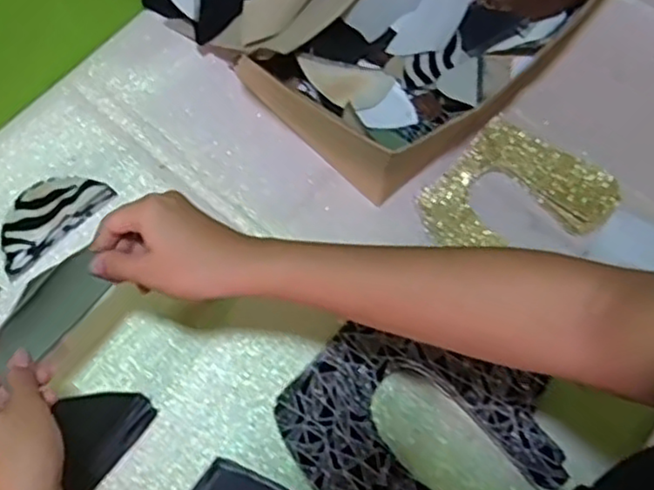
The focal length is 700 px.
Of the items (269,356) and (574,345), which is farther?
(269,356)

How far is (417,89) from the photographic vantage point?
26.76 inches

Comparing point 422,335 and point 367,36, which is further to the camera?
point 367,36

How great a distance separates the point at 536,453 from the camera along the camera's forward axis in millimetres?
578

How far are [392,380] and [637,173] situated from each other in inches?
12.43

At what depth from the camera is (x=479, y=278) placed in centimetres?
42.1

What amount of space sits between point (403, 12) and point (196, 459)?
17.99 inches

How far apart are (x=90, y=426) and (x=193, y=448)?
85 millimetres

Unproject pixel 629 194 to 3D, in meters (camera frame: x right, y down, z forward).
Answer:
(0.274, -0.050, 0.678)

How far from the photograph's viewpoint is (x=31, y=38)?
24.10 inches

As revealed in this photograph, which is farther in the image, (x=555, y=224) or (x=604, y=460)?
(x=555, y=224)

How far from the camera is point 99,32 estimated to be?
671mm

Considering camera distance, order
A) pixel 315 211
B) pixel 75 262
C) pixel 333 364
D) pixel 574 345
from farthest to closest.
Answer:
pixel 315 211 → pixel 333 364 → pixel 75 262 → pixel 574 345

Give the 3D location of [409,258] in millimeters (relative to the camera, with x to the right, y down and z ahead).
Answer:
(48, 6, 439)

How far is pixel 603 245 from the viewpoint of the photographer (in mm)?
652

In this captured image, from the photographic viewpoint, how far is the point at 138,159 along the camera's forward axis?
0.656 m

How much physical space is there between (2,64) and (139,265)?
29.7 centimetres

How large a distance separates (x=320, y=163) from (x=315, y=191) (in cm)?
2.8

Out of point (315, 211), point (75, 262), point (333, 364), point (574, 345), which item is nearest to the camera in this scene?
point (574, 345)

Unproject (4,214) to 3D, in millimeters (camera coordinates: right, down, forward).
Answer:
(-298, -28, 614)

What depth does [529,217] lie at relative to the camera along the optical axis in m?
0.658

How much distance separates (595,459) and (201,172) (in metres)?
0.403

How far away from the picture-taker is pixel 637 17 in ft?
2.400
